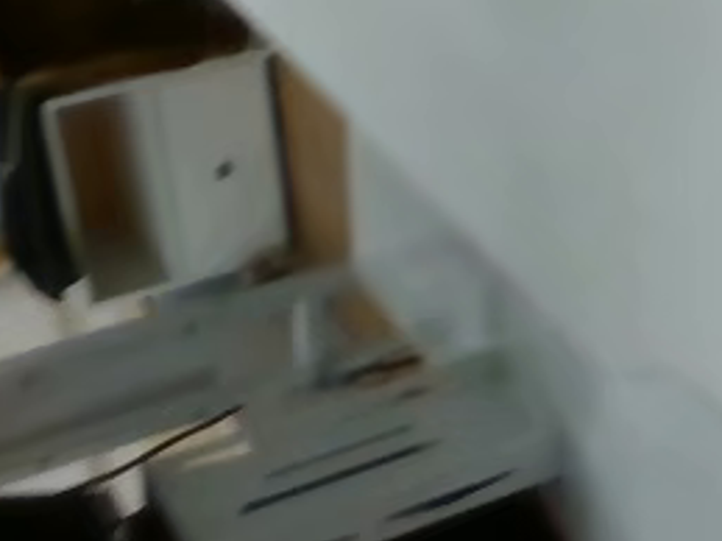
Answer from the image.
Looking at this photo, is pixel x=631, y=112 farther from the camera than pixel x=271, y=132? Reply YES or NO. Answer: NO
How far away does pixel x=160, y=299 sit from the point where this was shot (m)? Reply in plain English. Answer: The range from the camera to pixel x=160, y=299 is 3.53 meters.
Pick the farther one: pixel x=98, y=221 or pixel x=140, y=405. Reply in plain English. Answer: Of pixel x=98, y=221 and pixel x=140, y=405, the more distant from the viewpoint is pixel x=98, y=221.
